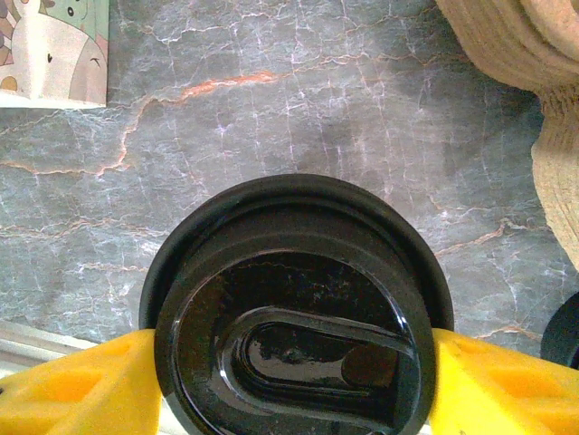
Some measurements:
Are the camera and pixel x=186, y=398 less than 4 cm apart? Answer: no
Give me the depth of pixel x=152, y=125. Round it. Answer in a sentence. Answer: The scene depth at pixel x=152, y=125 is 21 cm.
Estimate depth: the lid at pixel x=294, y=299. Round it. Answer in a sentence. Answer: The distance from the camera to the lid at pixel x=294, y=299 comes out to 9 cm.
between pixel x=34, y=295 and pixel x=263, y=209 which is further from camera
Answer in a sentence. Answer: Between pixel x=34, y=295 and pixel x=263, y=209, the greater distance from the camera belongs to pixel x=34, y=295.
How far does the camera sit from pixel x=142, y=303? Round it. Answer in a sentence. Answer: From the viewpoint of this photo, pixel x=142, y=303 is 10 cm away.
